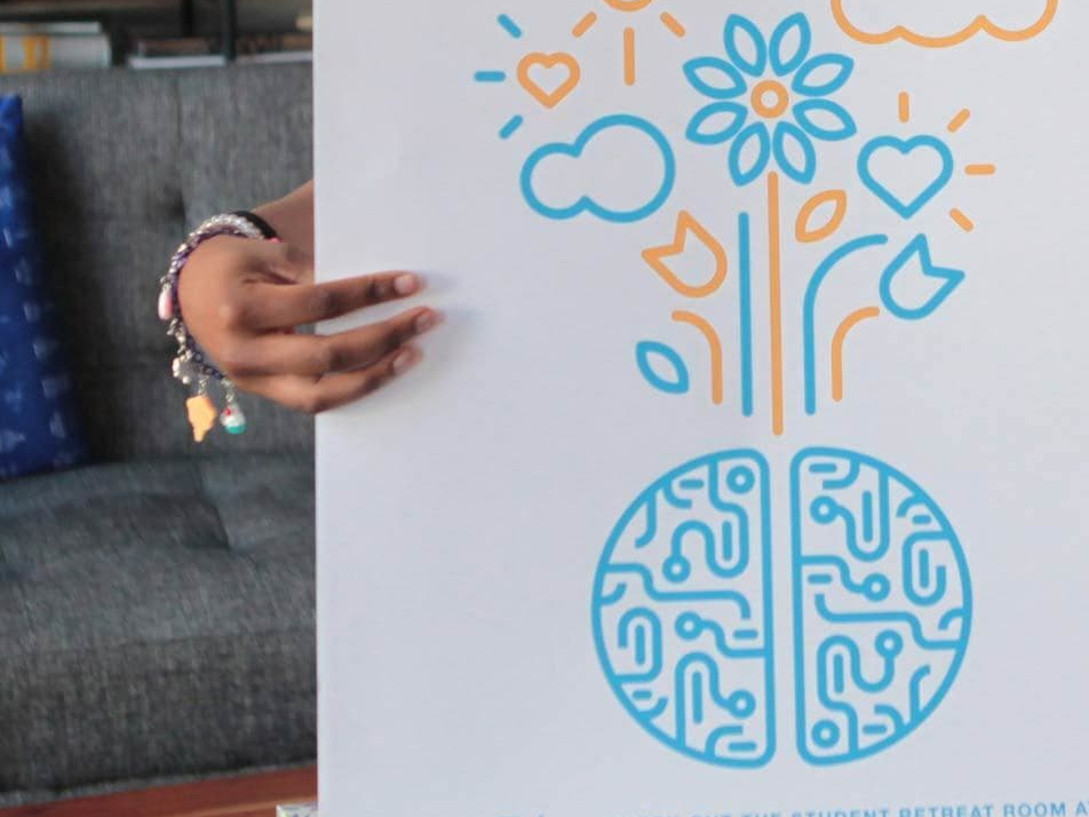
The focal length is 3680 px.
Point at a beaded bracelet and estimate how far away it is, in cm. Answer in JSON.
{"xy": [185, 340], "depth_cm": 175.0}
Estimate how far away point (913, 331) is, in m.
1.697
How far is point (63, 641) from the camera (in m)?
3.037
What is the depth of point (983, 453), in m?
1.697
